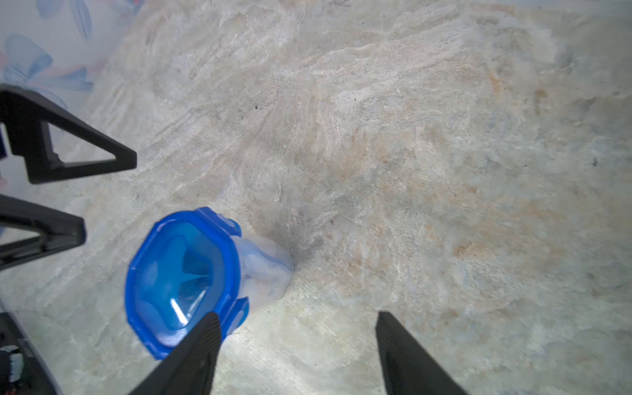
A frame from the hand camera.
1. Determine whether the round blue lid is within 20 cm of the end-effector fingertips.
yes
